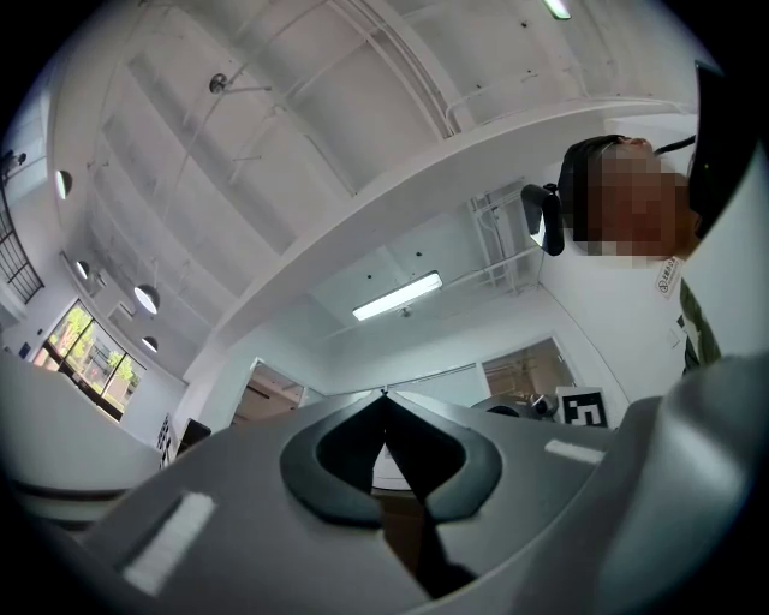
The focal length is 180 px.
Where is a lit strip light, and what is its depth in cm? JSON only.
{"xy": [397, 297], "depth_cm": 216.9}
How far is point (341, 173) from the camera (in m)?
1.837
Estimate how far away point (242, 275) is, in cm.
271.3
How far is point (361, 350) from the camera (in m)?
3.366
